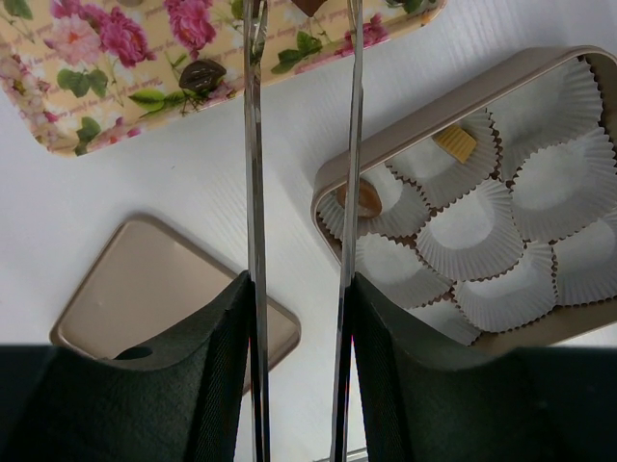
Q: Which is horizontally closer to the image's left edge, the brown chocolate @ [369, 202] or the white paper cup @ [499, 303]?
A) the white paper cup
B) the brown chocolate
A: B
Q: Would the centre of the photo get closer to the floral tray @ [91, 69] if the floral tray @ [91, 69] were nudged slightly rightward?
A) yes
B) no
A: A
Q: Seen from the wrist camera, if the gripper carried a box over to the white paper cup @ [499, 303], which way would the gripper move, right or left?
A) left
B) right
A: B
